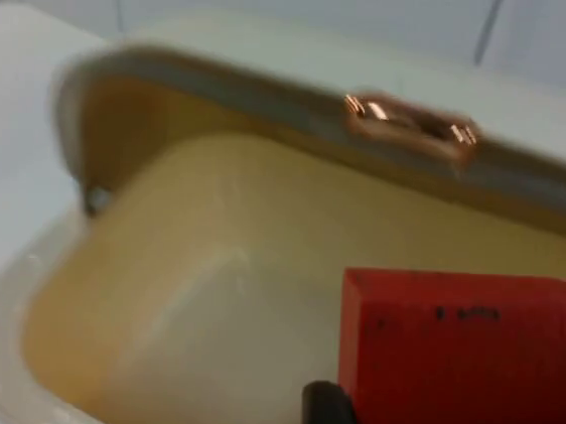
The block — depth?
The camera is 10.3 centimeters from the block.

What would a ruler say the copper handle is, lengthwise?
I'd say 5.1 centimeters.

How broad is the copper handle?
1.6 centimeters wide.

Find the distance between the copper handle and the camera.
Approximately 22.5 centimeters.

